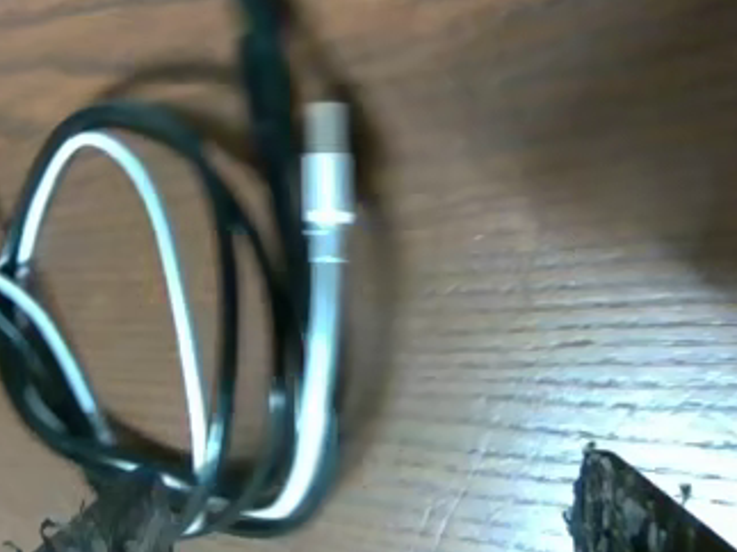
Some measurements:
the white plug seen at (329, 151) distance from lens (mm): 161
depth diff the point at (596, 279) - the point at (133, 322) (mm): -78
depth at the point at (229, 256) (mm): 185
